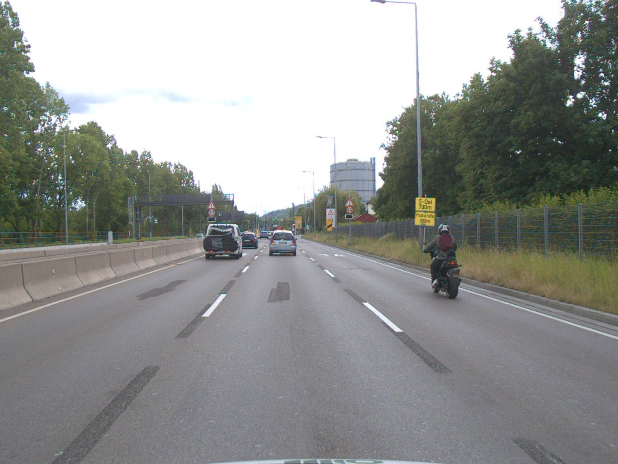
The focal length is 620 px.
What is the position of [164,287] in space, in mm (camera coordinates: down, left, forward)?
(1442, 3926, 16881)

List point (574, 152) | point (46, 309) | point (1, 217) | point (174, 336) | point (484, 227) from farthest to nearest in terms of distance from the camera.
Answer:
point (1, 217) > point (574, 152) > point (484, 227) > point (46, 309) > point (174, 336)

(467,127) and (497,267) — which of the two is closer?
(497,267)

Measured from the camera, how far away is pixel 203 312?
11730 mm

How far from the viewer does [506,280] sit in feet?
54.4

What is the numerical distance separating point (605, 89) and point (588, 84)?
3958mm

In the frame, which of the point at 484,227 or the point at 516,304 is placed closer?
the point at 516,304

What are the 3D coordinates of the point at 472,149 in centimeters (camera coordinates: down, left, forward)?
(-531, -1102, 4224)

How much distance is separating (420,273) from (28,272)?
1453 centimetres

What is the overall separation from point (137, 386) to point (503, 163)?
36764mm

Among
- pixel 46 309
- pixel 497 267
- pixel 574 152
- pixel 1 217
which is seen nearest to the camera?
pixel 46 309

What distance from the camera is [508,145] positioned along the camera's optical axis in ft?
126

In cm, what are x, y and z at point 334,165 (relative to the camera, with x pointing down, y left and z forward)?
(-692, -282, 6818)

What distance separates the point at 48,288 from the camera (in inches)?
553

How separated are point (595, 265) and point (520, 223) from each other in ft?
29.0

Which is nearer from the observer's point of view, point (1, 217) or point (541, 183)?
point (541, 183)

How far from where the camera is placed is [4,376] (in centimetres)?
647

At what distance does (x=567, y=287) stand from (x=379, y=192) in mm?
65890

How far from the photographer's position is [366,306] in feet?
42.1

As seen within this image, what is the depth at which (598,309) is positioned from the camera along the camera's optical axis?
1140cm

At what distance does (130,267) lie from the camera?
22.1m

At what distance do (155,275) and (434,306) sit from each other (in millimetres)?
11716

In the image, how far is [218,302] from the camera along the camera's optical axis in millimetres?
13301
